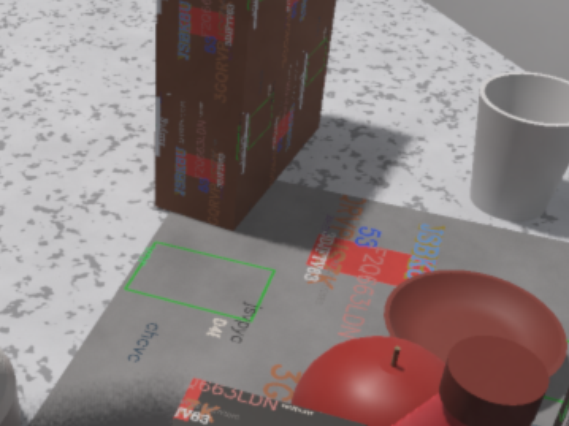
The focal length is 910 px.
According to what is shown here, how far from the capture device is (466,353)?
0.291m

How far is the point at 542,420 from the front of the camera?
0.493 meters

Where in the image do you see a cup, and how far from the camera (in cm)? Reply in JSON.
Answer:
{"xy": [525, 148], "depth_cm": 60.6}

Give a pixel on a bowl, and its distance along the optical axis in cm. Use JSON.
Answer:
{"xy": [473, 311], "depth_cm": 55.4}

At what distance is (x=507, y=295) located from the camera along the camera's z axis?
55.6 centimetres

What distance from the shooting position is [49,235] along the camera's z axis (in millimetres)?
587

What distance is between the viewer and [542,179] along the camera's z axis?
0.624 m

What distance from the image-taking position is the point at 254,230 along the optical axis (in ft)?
1.996

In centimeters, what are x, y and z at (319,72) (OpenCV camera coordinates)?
(2.4, -10.2, 68.1)

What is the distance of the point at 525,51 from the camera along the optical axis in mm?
1078

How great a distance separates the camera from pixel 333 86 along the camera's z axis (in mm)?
792
